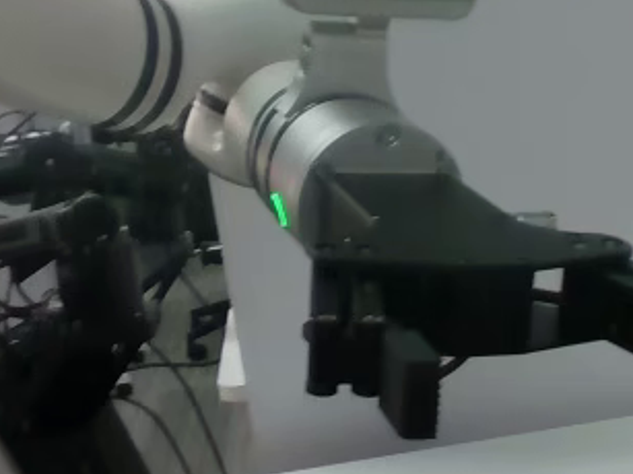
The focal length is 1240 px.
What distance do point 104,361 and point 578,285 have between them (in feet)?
4.268

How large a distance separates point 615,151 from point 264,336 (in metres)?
0.259

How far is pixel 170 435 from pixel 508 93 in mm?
1282

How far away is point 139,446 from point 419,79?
129.6 cm

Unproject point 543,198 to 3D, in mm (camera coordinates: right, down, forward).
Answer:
(147, -25, 804)

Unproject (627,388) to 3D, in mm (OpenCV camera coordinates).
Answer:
(210, 103, 827)

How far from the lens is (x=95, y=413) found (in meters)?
1.742

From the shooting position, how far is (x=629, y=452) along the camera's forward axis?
0.732m

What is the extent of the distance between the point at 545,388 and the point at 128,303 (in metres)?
0.810

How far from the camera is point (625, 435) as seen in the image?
2.496 ft

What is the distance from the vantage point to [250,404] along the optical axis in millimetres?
836

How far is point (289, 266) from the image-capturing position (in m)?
0.814

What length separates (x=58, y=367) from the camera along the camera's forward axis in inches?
63.50

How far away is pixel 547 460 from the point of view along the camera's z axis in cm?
73.9

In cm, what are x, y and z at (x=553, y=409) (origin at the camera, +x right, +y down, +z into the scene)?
(15.9, 11.6, 83.0)

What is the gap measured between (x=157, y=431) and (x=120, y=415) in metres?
0.101

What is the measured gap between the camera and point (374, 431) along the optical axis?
833mm

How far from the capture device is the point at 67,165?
1535 millimetres
